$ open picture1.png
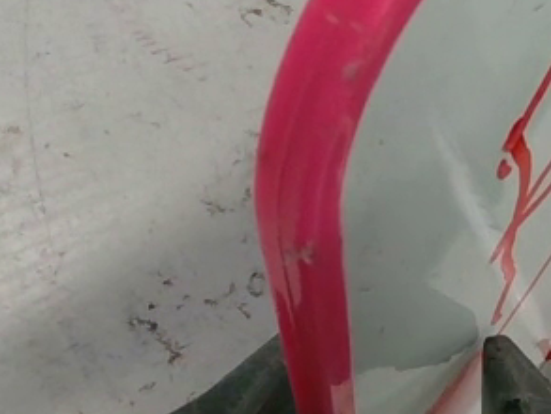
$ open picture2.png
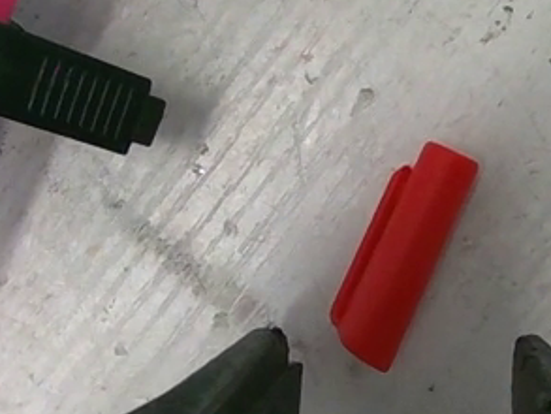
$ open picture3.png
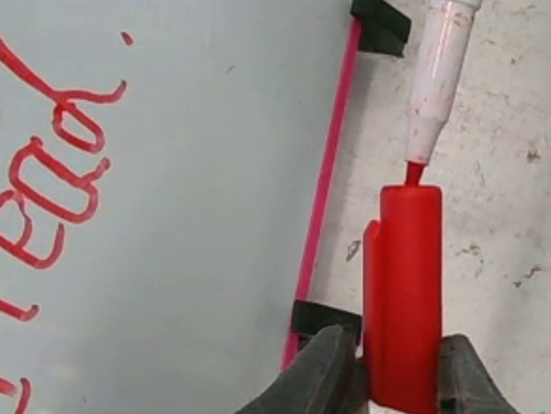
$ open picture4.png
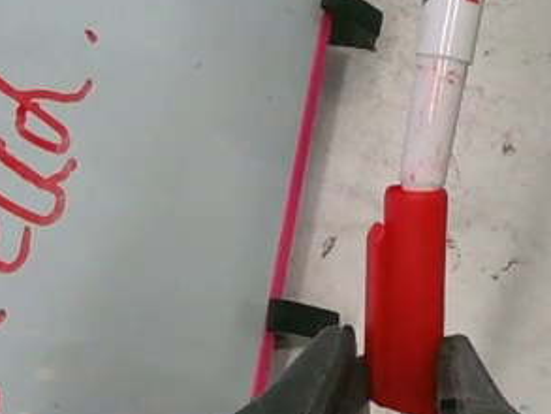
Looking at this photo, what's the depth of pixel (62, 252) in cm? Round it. 27 centimetres
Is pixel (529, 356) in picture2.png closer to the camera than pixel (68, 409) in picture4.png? yes
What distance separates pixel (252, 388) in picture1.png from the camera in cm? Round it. 11 centimetres
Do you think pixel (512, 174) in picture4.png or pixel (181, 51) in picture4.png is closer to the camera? pixel (181, 51) in picture4.png
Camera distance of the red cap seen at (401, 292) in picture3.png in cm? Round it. 13 centimetres
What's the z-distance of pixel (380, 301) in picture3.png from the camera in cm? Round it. 13 centimetres
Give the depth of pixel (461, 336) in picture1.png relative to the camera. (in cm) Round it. 13 centimetres
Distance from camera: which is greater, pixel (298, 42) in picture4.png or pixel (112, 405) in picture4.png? pixel (298, 42) in picture4.png
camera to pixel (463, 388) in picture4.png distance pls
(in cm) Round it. 11 centimetres
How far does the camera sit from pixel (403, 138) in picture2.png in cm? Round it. 15 centimetres
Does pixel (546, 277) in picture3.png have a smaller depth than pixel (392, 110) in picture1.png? no
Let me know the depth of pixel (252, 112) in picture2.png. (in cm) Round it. 16 centimetres
